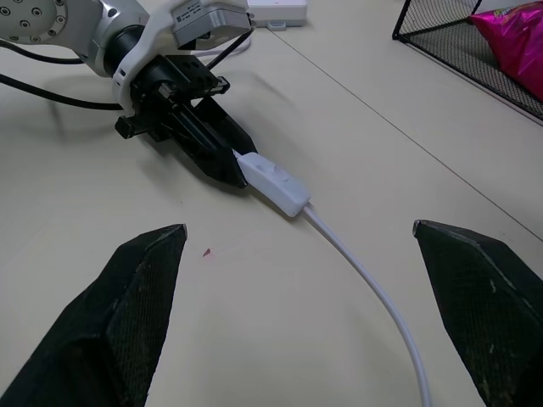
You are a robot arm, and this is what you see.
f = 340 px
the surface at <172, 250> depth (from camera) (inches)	3.6
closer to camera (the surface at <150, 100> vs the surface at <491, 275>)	surface at <491, 275>
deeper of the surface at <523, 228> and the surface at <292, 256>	surface at <523, 228>
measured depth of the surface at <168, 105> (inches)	9.0
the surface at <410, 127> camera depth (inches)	13.2
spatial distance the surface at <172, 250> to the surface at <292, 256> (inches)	5.5
